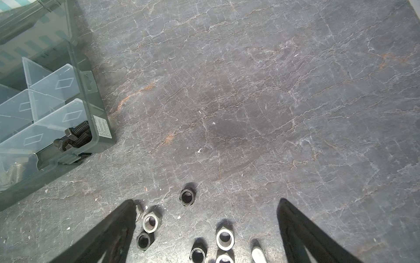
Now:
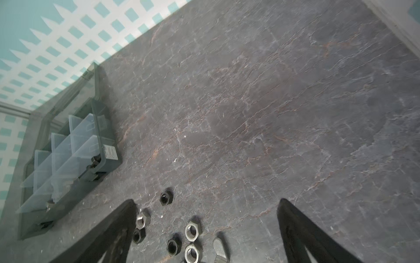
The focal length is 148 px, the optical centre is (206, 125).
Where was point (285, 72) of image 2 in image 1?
[339, 74]
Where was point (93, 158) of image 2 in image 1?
[68, 130]
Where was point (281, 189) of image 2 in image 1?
[328, 198]
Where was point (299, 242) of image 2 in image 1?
on the gripper
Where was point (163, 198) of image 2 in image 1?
[185, 197]
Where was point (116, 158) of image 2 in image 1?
[110, 137]
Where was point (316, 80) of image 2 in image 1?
[370, 91]
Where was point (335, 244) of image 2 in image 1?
on the gripper
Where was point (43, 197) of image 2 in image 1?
out of view
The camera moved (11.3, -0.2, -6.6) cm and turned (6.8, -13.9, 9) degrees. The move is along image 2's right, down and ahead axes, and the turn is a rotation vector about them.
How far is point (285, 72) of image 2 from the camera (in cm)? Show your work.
Match in image 1: (339, 74)
Lens distortion: small
With the camera's turn undone = (339, 74) rotated by (-6.8, 13.9, -9) degrees = (401, 53)
Shift in x = 401 − 285 = 116 px
Pixels from centre = 401 − 206 = 195 px
Depth = (focal length × move right − pixels from centre × move ahead) ÷ shift = (148 × 11.3 − 195 × (-6.6)) ÷ 116 = (1672.4 − (-1287)) ÷ 116 = 2959.4 ÷ 116 = 25.5 cm
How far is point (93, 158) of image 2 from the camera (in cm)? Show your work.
Match in image 1: (68, 130)
Lens distortion: small
With the camera's turn undone = (68, 130) rotated by (-6.8, 13.9, -9) degrees = (125, 161)
Shift in x = 125 − 93 = 32 px
Pixels from centre = 125 − 206 = -81 px
Depth = (focal length × move right − pixels from centre × move ahead) ÷ shift = (148 × 11.3 − (-81) × (-6.6)) ÷ 32 = (1672.4 − 534.6) ÷ 32 = 1137.8 ÷ 32 = 35.6 cm
